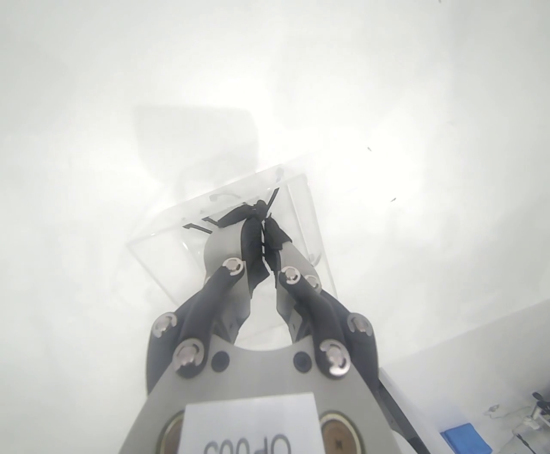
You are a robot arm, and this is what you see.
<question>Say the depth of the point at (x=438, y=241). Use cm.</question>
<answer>around 17.2 cm</answer>
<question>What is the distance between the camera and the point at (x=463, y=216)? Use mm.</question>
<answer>around 165 mm</answer>
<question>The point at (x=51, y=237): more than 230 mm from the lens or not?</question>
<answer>no</answer>
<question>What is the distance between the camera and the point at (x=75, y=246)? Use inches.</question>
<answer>around 5.2 in</answer>
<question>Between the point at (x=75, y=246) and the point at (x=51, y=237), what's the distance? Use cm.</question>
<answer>around 1.4 cm</answer>
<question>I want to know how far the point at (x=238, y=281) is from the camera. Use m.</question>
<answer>around 0.087 m</answer>
